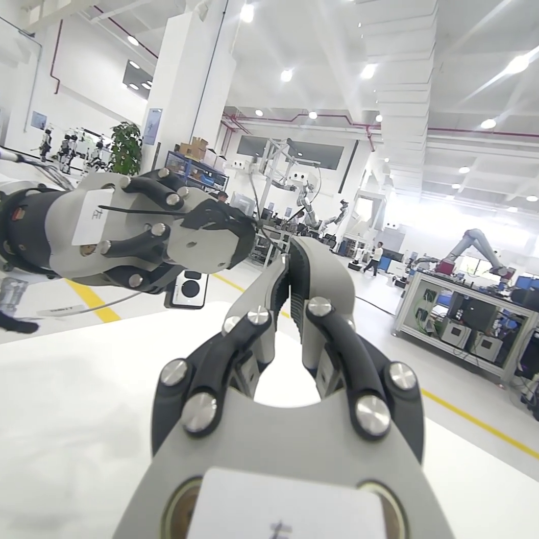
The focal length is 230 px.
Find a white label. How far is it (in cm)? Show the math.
Pixel: (238, 504)
Edge pixels: (196, 503), (380, 503)
Apparent size = 380 − 196 = 184 px
True size ≈ 3.6 cm
Depth = focal length × true size / apparent size = 230 × 3.6 / 184 = 4.5 cm
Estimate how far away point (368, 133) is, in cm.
575.5
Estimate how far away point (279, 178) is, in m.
4.98
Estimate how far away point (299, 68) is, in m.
4.84
